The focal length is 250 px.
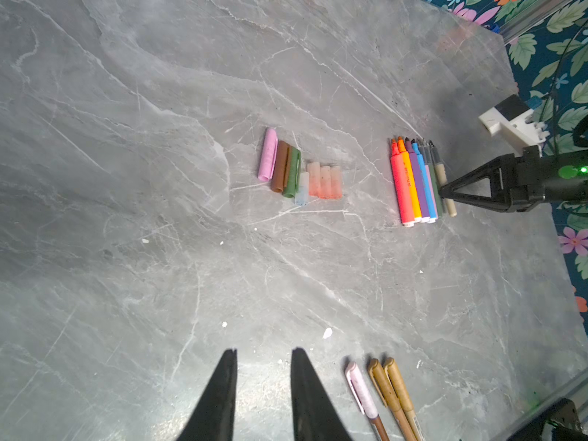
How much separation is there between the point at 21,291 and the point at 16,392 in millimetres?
67

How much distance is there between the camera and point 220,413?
62mm

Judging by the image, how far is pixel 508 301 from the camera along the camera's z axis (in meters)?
0.472

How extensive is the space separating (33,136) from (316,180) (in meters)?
0.271

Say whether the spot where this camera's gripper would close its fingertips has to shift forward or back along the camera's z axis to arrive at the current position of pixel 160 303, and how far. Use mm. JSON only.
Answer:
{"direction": "forward", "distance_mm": 116}

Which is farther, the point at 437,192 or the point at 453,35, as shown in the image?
the point at 453,35

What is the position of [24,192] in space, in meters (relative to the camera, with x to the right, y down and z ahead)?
(-0.217, -0.021, 0.174)

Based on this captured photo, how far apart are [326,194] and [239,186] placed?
0.107 meters

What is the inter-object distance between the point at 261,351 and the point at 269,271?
2.96 inches

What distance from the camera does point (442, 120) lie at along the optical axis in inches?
18.87

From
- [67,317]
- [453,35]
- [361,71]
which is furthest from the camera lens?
[453,35]

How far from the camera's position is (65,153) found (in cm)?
19.2

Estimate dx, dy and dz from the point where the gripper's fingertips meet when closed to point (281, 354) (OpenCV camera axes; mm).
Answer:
(-2, 79, 163)

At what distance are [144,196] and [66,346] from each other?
127mm

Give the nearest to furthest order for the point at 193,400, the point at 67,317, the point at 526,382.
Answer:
the point at 67,317 → the point at 193,400 → the point at 526,382

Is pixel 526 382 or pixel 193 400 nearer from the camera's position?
pixel 193 400

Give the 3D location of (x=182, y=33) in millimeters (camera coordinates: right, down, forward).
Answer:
(-126, -196, 265)

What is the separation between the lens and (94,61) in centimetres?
21.6

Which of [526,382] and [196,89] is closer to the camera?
[196,89]

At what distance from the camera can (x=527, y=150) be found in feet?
1.148

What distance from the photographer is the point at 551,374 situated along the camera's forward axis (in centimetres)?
49.3

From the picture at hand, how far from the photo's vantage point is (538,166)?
0.342 metres

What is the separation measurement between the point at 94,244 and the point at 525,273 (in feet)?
2.250

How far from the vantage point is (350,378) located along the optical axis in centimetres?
28.5

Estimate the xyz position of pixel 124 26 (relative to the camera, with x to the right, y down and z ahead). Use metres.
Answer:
(-0.173, -0.186, 0.235)

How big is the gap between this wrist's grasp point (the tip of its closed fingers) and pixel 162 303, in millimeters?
159

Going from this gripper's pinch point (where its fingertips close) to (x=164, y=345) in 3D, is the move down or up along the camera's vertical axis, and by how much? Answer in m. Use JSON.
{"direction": "down", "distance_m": 0.051}
